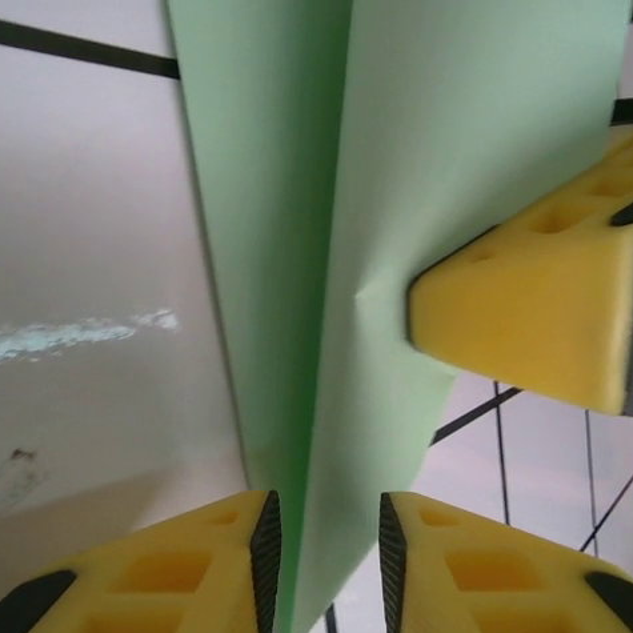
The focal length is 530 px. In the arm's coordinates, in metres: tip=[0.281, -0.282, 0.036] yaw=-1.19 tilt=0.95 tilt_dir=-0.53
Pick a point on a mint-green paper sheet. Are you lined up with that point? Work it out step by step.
Mint-green paper sheet: at (475, 100)
Going straight down, the gripper lands at: (233, 488)
Gap right in the picture ≈ 0.012 m
Gap up in the picture ≈ 0.073 m
Picture right, in the arm's axes = (cos(yaw), sin(yaw)) = (cos(-1.19), sin(-1.19)) = (0.372, -0.928)
Picture up, in the arm's axes = (-sin(yaw), cos(yaw)) = (0.928, 0.372)
Move = gap right × picture right + gap up × picture up = 0.012 × (0.372, -0.928) + 0.073 × (0.928, 0.372) = (0.072, 0.016) m
New position = tip + move = (0.281, -0.282) + (0.072, 0.016) = (0.353, -0.266) m
Distance to move = √(0.072² + 0.016²) = 0.074 m
Lined up (within 0.02 m)? 0.074 ≥ 0.02, so no
